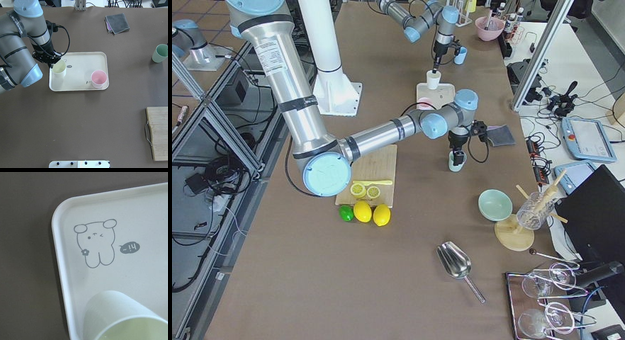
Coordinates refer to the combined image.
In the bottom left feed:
Determine whether the bunny drawing located at <95, 243> is wider than 110 mm.
[a] Yes
[b] No
-> b
Looking at this photo, what's the depth of the bunny drawing located at <95, 243>?
[a] 283 mm
[b] 1207 mm
[c] 2495 mm
[d] 584 mm
-> a
